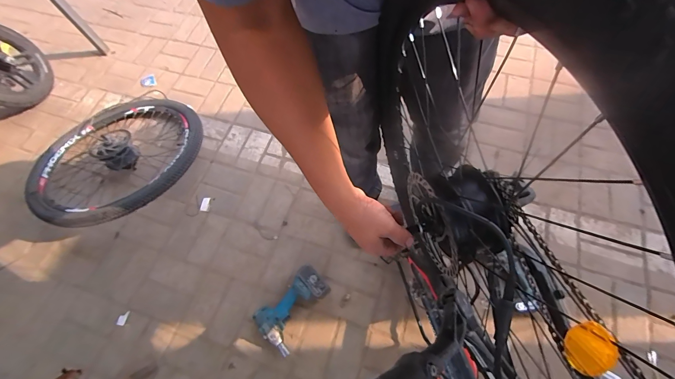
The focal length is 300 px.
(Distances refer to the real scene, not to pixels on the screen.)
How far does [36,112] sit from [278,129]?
162.7cm

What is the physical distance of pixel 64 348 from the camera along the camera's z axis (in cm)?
94.1

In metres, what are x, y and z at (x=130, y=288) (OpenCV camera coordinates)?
(-0.691, 0.332, 0.998)

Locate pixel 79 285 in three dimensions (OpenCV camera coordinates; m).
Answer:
(-0.874, 0.326, 1.012)

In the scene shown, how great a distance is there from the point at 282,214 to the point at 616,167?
1.27 metres

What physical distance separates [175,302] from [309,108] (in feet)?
3.12

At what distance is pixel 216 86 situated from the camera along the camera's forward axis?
1.36m

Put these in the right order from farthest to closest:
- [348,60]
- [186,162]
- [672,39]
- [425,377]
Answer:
[186,162] → [348,60] → [425,377] → [672,39]

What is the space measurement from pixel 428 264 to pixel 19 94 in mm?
1781

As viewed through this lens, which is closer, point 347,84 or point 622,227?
point 347,84

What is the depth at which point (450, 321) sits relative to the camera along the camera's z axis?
0.33 meters

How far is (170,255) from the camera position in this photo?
1.06 metres

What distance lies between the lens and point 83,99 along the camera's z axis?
1365mm

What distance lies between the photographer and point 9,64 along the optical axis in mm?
1250

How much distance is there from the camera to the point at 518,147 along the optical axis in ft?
4.01

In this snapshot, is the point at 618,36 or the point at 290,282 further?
the point at 290,282

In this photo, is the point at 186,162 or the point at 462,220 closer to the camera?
the point at 462,220

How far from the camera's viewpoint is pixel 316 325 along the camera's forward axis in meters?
0.94

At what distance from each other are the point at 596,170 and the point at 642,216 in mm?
207

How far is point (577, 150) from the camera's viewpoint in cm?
116.6

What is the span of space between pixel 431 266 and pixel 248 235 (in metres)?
0.76

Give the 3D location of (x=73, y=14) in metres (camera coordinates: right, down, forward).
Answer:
(-1.141, -0.759, 1.289)

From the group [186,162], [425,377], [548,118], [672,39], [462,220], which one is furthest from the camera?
[548,118]
